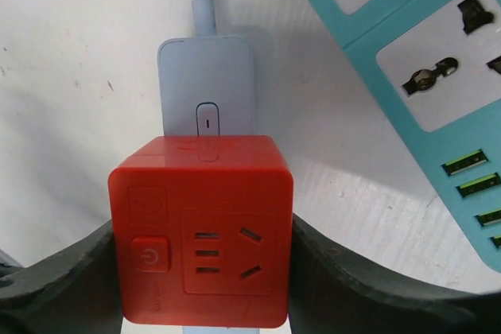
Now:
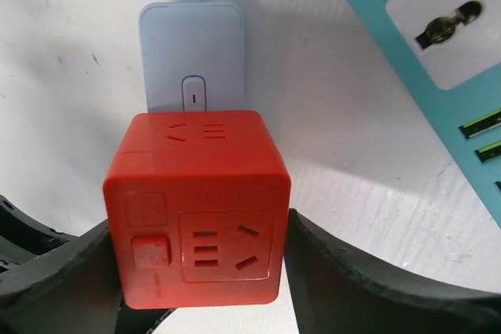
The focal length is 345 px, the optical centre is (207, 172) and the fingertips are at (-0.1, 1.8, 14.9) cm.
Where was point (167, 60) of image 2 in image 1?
[182, 88]
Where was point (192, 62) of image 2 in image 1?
[205, 90]
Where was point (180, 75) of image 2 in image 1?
[195, 101]
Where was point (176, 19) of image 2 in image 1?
[192, 51]
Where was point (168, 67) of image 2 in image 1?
[183, 94]
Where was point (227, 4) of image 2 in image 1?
[236, 36]
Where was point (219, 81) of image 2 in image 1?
[231, 108]
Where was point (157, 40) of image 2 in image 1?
[174, 74]
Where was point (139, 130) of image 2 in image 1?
[155, 145]
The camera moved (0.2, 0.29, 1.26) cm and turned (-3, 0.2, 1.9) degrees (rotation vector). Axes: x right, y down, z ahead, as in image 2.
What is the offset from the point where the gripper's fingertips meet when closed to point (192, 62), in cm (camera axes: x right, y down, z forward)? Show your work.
Same point in image 1: (205, 90)
Lens distortion: small
With the camera's turn undone = (205, 90) rotated by (3, -0.2, -1.9) degrees = (201, 71)
Shift in x = 201 − 192 = 9 px, too small to triangulate
Depth by eye ≈ 15.4 cm
Right of the camera = (x − centre x) × depth / focal length = (192 − 207) × 15.4 / 345 = -0.7 cm
Down from the camera = (y − centre y) × depth / focal length = (62 − 172) × 15.4 / 345 = -4.9 cm
From the fingertips = (right, down, depth) − fingertips = (-0.7, -4.9, 15.4) − (-0.1, 1.8, 14.9) = (-0.6, -6.7, 0.5) cm
Is that point where the fingertips would close? no
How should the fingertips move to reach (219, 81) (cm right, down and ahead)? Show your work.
Same point in image 1: (231, 108)
Lens distortion: small
With the camera's turn undone = (231, 108) rotated by (3, -0.2, -1.9) degrees = (228, 88)
Shift in x = 228 − 219 = 9 px, too small to triangulate
Depth by eye ≈ 15.7 cm
Right of the camera = (x − centre x) × depth / focal length = (219 − 207) × 15.7 / 345 = 0.5 cm
Down from the camera = (y − centre y) × depth / focal length = (81 − 172) × 15.7 / 345 = -4.1 cm
From the fingertips = (right, down, depth) − fingertips = (0.5, -4.1, 15.7) − (-0.1, 1.8, 14.9) = (0.6, -5.9, 0.8) cm
Is that point where the fingertips would close? no
